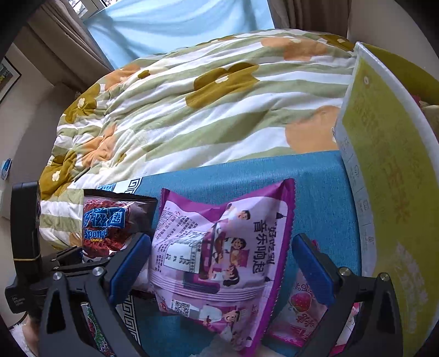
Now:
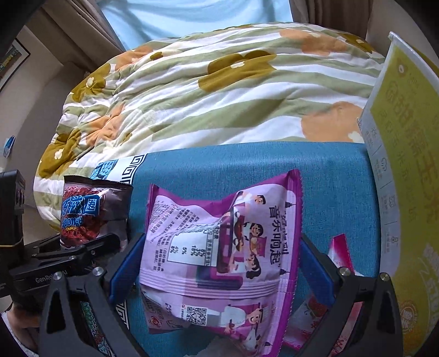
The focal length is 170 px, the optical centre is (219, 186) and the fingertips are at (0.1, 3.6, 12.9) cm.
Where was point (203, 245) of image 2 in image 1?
[188, 256]
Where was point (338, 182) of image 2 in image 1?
[315, 192]
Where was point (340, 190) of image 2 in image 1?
[317, 198]
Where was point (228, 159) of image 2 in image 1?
[214, 179]
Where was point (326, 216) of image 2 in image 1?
[304, 223]
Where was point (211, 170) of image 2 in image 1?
[200, 190]
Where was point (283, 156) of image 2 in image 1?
[263, 172]
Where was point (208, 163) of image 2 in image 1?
[197, 184]
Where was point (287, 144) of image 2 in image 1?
[267, 160]
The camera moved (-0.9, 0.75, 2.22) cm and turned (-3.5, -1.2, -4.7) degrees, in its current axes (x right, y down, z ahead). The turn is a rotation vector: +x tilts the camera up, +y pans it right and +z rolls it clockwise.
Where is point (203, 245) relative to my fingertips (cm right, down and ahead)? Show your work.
In image 1: (188, 256)
Lens distortion: too large to triangulate
Depth ≈ 8.7 cm
Right of the camera ≈ -0.9 cm
Down from the camera ≈ 3.2 cm
From the fingertips = (right, down, depth) − fingertips = (-0.9, 3.2, 8.7) − (0.1, 3.6, 12.9) = (-1.0, -0.4, -4.2) cm
Between the fingers? maybe
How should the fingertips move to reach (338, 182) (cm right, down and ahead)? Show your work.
In image 1: (315, 192)
Lens distortion: too large to triangulate
Depth ≈ 12.2 cm
Right of the camera ≈ 10.5 cm
Down from the camera ≈ -0.3 cm
From the fingertips = (right, down, depth) − fingertips = (10.5, -0.3, 12.2) − (0.1, 3.6, 12.9) = (10.4, -3.9, -0.7) cm
Between the fingers? no
